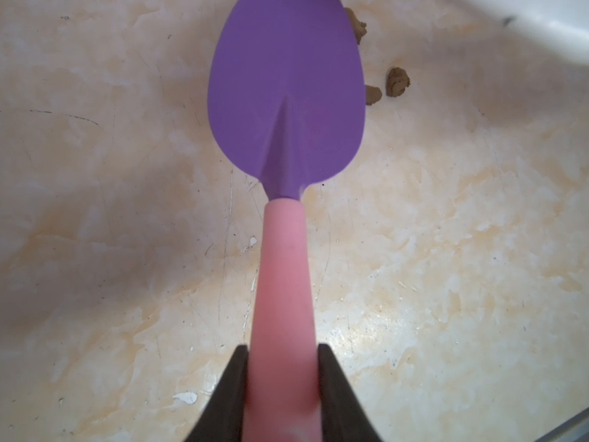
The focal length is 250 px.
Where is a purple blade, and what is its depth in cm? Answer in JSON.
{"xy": [285, 90], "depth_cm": 11.5}
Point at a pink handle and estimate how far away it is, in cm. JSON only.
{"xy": [283, 410], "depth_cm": 6.5}
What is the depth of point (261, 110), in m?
0.11
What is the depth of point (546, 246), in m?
0.25
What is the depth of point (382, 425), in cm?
21.1
